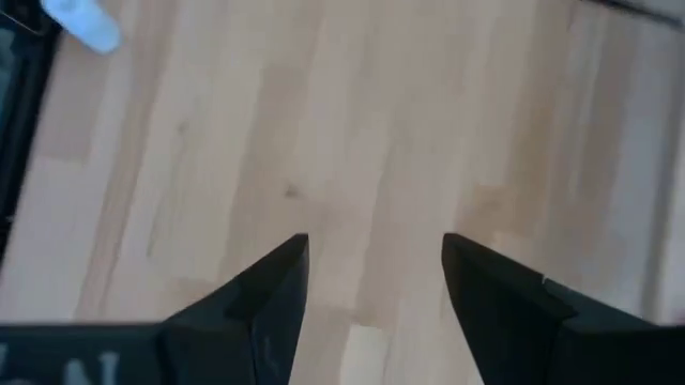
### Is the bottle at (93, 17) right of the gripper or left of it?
The answer is left.

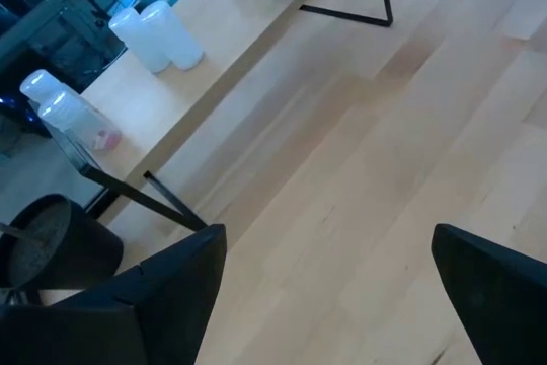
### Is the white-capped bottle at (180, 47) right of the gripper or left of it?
The answer is left.

